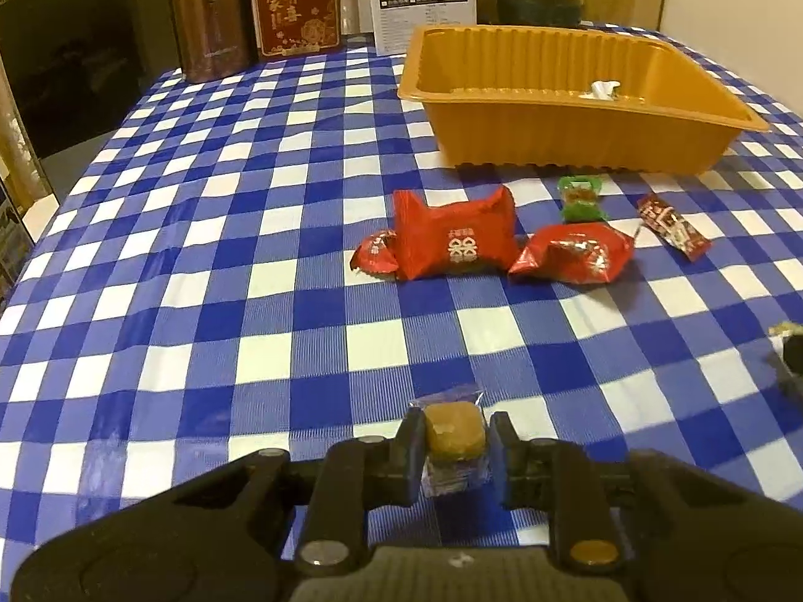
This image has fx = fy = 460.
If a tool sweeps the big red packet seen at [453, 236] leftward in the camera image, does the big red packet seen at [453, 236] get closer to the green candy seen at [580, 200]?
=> No
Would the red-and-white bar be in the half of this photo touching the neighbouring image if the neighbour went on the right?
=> Yes
